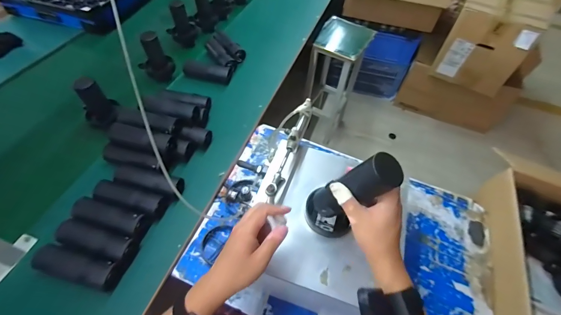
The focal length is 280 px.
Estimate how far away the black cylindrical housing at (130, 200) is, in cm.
68.2
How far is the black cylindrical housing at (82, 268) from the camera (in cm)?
58.2
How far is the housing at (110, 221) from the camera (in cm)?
64.4
